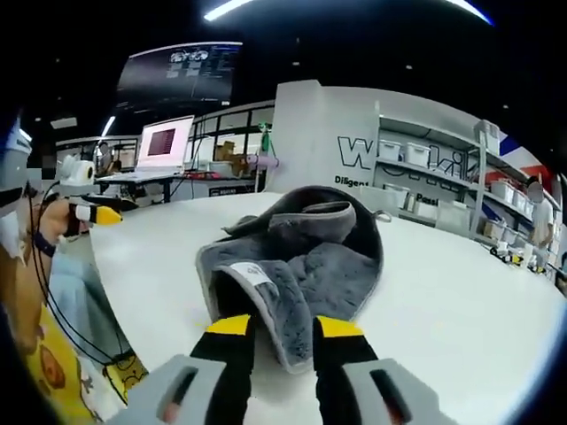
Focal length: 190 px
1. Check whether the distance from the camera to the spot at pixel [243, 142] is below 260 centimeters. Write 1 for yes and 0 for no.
0
